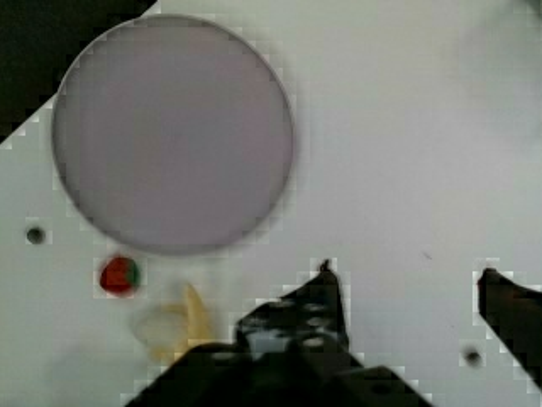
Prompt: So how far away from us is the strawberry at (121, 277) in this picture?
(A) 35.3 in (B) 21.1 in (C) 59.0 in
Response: (B)

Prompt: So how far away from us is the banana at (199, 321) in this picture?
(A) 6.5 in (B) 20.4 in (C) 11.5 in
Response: (B)

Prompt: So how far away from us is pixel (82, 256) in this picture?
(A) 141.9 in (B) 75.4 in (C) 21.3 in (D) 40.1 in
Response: (C)

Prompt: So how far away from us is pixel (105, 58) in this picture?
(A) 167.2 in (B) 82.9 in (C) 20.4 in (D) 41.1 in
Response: (C)

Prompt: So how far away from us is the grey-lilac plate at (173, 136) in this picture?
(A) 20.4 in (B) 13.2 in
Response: (A)

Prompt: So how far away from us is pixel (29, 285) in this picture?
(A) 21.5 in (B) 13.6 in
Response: (A)

